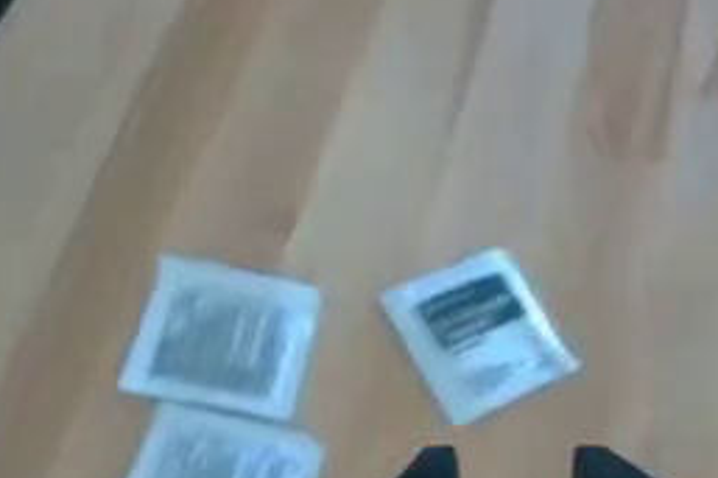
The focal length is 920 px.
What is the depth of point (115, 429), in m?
0.291
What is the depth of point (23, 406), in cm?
29.0
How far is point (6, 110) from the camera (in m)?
0.341
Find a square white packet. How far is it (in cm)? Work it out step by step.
Position in the image: (467, 317)
Edge pixels: (443, 268), (516, 397)
Span in pixels = √((516 - 443)² + (397 - 268)²) = 148 px
True span ≈ 5.5 cm
Depth = focal length × true span / span in pixels = 920 × 5.5 / 148 = 34.2 cm
